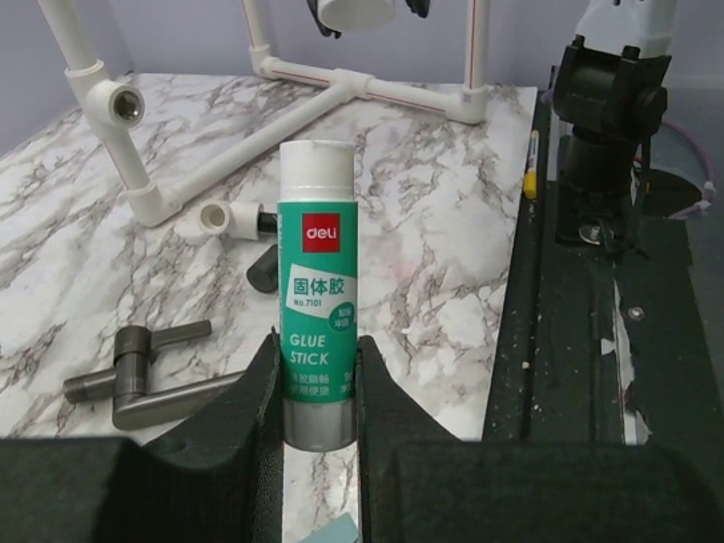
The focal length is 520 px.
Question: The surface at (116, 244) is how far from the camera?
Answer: Looking through the camera, the surface at (116, 244) is about 551 mm away.

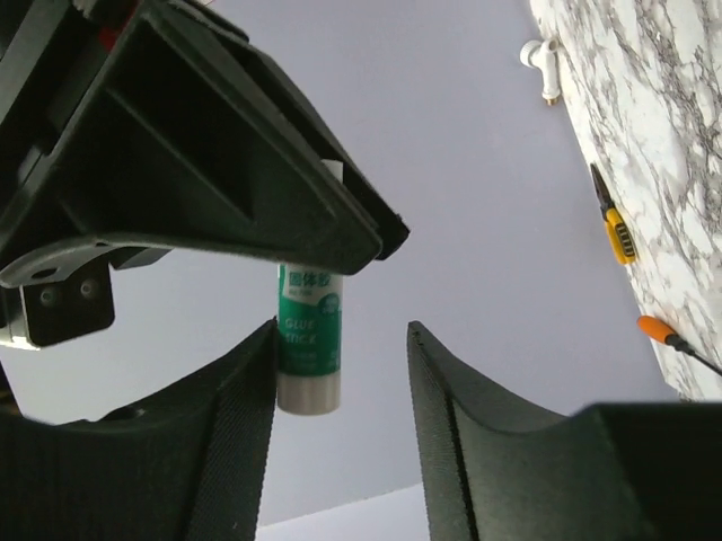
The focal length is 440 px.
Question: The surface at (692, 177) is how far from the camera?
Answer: Looking through the camera, the surface at (692, 177) is about 442 mm away.

